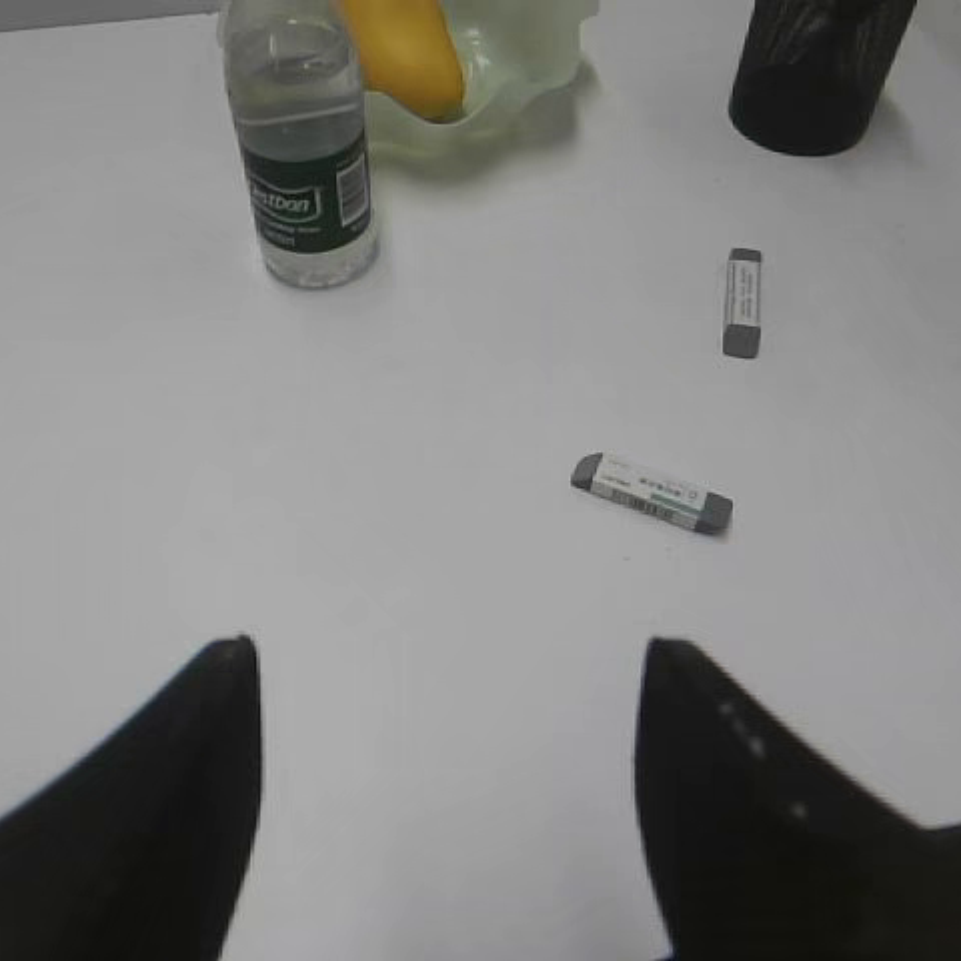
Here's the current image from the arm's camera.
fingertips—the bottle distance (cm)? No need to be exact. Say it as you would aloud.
thirty-five centimetres

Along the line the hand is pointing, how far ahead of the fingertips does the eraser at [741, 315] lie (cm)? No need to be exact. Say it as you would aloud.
thirty-five centimetres

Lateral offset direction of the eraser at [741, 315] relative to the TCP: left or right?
right

